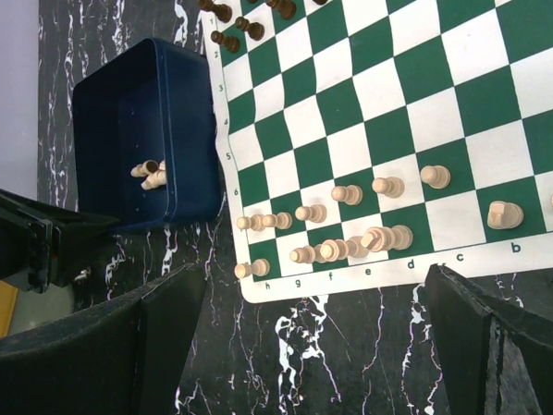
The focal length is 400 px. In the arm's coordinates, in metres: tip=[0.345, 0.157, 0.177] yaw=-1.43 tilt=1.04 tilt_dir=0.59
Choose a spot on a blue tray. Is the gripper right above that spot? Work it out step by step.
Blue tray: at (143, 117)
Where the gripper would land: (454, 253)
Gap right in the picture ≈ -0.380 m
Gap up in the picture ≈ 0.157 m
Picture right, in the arm's axes = (cos(yaw), sin(yaw)) = (cos(-1.43), sin(-1.43)) = (0.140, -0.990)
Picture up, in the arm's axes = (-sin(yaw), cos(yaw)) = (0.990, 0.140)
Move = gap right × picture right + gap up × picture up = -0.380 × (0.140, -0.990) + 0.157 × (0.990, 0.140) = (0.102, 0.398) m
Goal = tip + move = (0.345, 0.157) + (0.102, 0.398) = (0.447, 0.555) m
Distance to move = √(0.102² + 0.398²) = 0.411 m
Lined up (within 0.02 m)? 0.411 ≥ 0.02, so no
